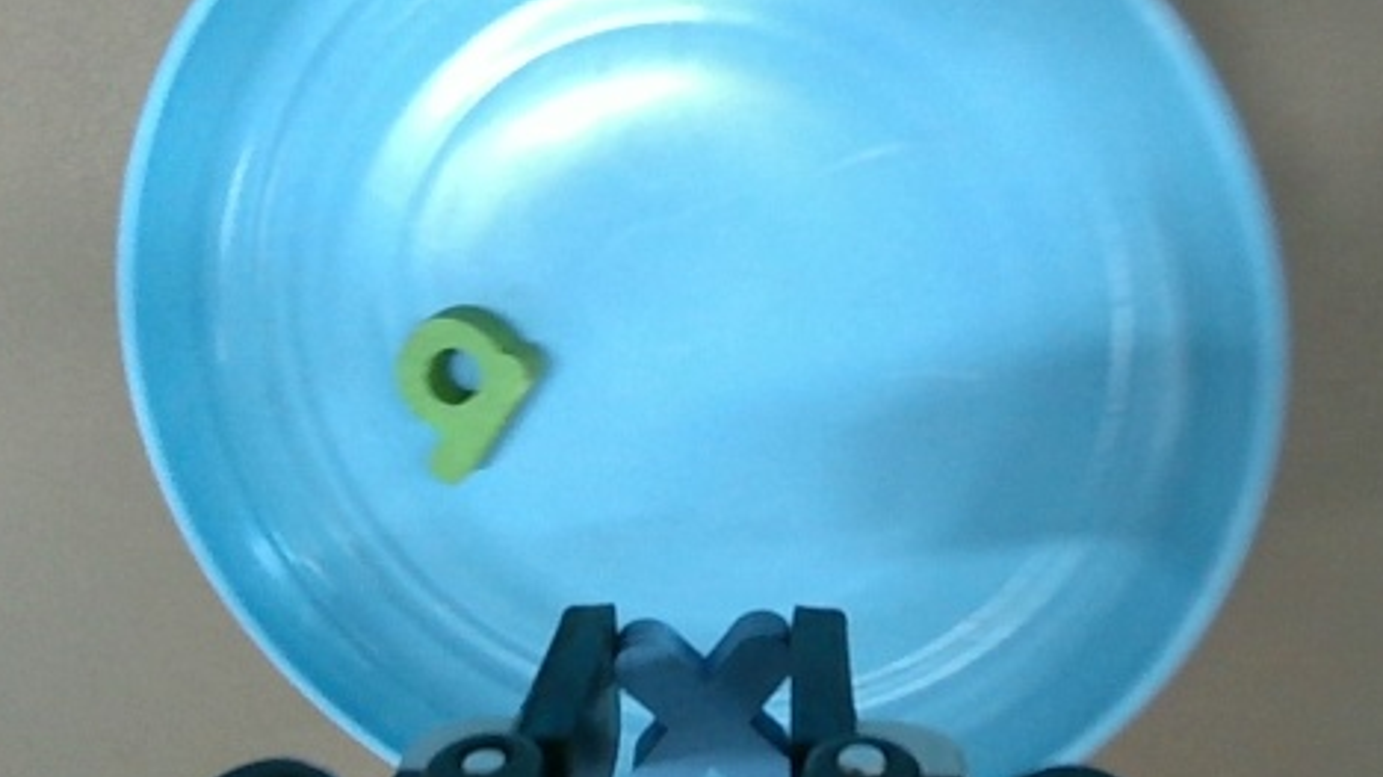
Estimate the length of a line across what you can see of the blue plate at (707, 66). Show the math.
Physical span ≈ 19.3 cm
Edges: (123, 232), (1280, 295)
Apparent span = √((1280 - 123)² + (295 - 232)²) = 1159 px
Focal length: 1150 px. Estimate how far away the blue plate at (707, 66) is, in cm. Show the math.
Depth = focal length × physical span / apparent span = 1150 × 19.3 / 1159 = 19.2 cm
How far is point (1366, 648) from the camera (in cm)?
21.8
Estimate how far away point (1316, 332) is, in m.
0.203
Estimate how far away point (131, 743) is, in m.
0.267
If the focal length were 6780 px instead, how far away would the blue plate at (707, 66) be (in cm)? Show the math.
Depth = focal length × physical span / apparent span = 6780 × 19.3 / 1159 = 112.9 cm
